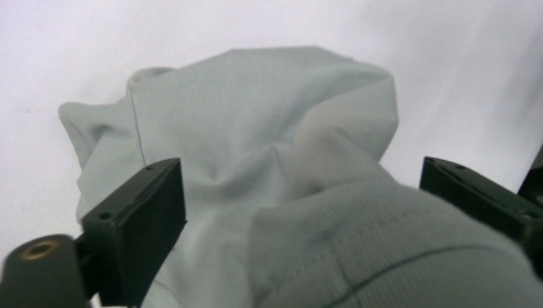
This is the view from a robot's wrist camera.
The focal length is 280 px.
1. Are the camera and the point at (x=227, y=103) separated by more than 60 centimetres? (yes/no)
No.
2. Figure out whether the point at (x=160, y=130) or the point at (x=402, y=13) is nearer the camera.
The point at (x=160, y=130).
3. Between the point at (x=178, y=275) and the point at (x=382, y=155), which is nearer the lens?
The point at (x=178, y=275).
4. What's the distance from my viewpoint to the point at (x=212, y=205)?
Approximately 22.5 centimetres.
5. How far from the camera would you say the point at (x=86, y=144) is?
Approximately 23.2 centimetres.
